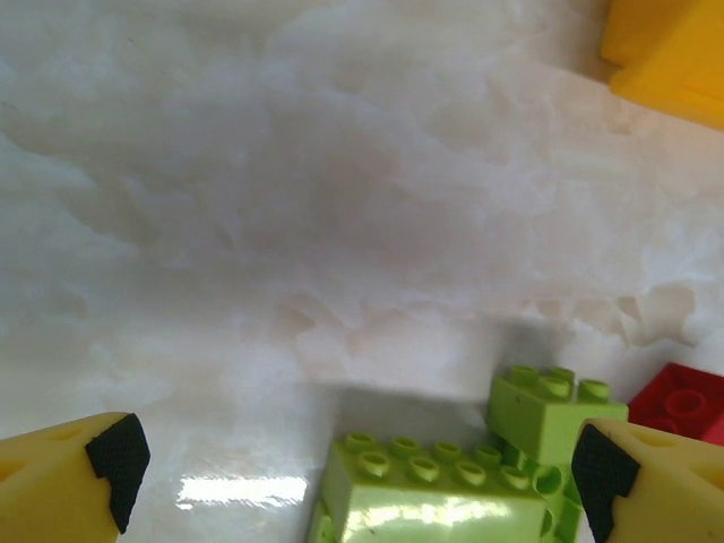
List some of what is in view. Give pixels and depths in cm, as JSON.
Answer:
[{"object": "table", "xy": [283, 204], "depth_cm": 14.4}, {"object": "lime brick", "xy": [430, 498], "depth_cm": 13.0}]

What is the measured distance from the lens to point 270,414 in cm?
14.7

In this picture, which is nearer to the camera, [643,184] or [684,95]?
[684,95]

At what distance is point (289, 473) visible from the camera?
0.150 metres

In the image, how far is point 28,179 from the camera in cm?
12.7

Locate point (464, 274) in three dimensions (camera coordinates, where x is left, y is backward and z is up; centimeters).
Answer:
(-4.0, -16.0, 0.0)

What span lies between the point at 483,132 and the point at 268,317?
9.9 cm

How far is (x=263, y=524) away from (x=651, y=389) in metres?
0.159

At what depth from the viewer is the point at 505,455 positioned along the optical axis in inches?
6.33

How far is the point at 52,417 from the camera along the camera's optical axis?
132mm

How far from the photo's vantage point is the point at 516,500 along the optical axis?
0.138 meters

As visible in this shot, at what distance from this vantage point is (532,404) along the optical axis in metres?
0.142

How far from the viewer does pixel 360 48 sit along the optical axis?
14.7 centimetres

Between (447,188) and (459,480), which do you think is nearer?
(459,480)

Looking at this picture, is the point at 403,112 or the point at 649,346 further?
the point at 649,346

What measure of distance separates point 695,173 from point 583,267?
66 millimetres

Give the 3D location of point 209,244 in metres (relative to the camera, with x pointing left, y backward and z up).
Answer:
(0.045, -0.140, 0.010)

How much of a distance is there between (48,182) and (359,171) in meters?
0.094
